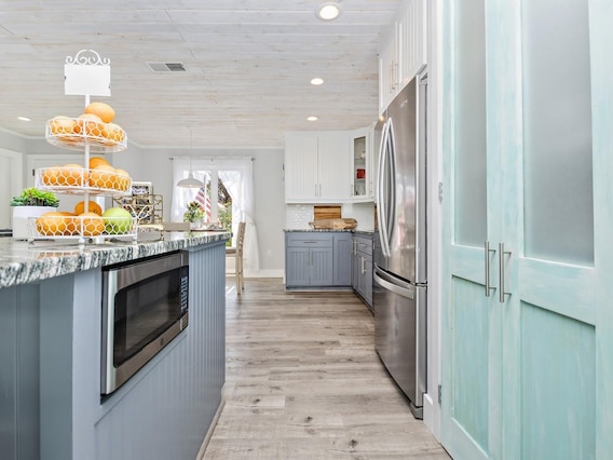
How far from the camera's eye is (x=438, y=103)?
1.71 meters

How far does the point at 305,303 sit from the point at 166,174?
4.21 meters

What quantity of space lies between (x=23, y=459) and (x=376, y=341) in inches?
94.3

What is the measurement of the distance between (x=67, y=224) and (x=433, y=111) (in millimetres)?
1580

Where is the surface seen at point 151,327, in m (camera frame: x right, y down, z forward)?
(-0.44, 0.28, 1.03)

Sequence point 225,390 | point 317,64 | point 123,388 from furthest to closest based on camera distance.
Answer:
point 317,64, point 225,390, point 123,388

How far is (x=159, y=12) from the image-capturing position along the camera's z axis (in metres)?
2.57

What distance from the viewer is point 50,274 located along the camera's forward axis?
557 millimetres

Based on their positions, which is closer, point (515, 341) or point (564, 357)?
point (564, 357)

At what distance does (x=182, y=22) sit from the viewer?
2.69 meters

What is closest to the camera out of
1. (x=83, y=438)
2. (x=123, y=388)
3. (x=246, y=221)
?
(x=83, y=438)

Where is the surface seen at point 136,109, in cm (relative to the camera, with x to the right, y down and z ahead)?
(-223, -158, 477)

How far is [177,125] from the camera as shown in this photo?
5615mm

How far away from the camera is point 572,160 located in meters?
0.97

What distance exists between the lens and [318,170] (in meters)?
5.98

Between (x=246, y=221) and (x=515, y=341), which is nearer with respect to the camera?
(x=515, y=341)

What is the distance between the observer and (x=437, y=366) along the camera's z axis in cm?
176

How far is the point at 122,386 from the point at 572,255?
1.17 meters

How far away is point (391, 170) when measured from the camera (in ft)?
7.51

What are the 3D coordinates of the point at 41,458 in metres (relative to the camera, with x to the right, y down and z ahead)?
(-0.48, 0.41, 0.65)

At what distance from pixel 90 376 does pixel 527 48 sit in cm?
145

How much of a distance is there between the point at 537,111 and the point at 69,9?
116 inches

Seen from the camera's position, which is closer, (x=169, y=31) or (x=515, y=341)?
(x=515, y=341)
